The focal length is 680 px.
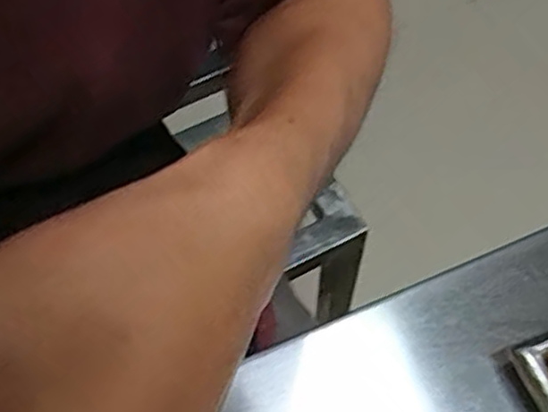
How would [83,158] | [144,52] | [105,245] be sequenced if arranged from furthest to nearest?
[83,158]
[144,52]
[105,245]

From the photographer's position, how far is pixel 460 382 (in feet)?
1.122

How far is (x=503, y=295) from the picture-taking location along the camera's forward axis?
35.9 centimetres

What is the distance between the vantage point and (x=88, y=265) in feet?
0.516

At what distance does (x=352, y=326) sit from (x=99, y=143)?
0.167 m

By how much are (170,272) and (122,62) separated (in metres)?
0.191

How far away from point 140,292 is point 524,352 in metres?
0.233

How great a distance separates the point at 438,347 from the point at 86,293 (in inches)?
9.45

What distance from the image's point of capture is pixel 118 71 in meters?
0.331

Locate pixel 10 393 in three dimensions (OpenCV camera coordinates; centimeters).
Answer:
(-5.4, 3.9, 14.1)

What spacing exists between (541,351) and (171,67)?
23.7cm

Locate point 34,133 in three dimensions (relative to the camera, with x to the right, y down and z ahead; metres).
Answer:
(-0.116, -0.035, 0.340)

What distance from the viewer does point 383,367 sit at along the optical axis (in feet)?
1.147

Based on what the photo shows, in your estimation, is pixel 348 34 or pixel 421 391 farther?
pixel 421 391

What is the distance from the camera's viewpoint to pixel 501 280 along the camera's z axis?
362 mm

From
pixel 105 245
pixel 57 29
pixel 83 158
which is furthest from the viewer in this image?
pixel 83 158

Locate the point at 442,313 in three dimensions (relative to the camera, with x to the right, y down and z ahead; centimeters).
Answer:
(9.0, 5.7, 35.6)

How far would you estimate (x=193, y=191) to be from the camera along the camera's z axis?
0.587 feet

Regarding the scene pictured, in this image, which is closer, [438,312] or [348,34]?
[348,34]

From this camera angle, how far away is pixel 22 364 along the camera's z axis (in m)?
0.144

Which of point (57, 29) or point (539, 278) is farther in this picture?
point (539, 278)

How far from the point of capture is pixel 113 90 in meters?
0.339

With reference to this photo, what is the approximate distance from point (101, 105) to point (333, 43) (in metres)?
0.120
